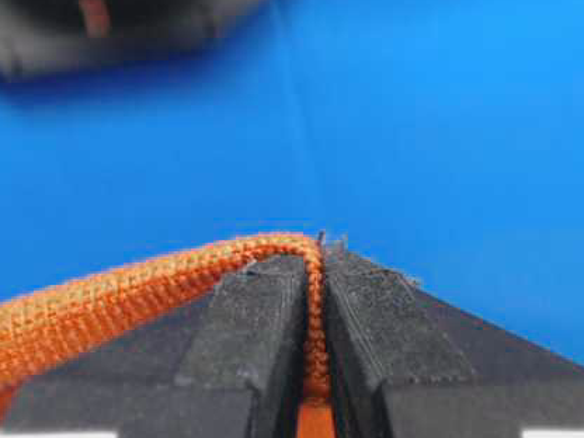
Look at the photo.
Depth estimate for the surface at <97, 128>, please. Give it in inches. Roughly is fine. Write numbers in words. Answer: Thirteen inches
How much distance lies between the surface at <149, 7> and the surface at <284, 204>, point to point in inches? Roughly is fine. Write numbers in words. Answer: Four inches
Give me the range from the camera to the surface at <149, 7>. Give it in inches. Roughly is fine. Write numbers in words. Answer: Fourteen inches
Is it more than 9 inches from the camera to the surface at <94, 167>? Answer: Yes
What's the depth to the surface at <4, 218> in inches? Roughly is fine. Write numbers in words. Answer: Thirteen inches
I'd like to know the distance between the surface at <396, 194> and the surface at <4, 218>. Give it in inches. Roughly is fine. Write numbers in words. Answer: Six inches
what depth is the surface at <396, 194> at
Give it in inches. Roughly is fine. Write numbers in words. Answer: Twelve inches
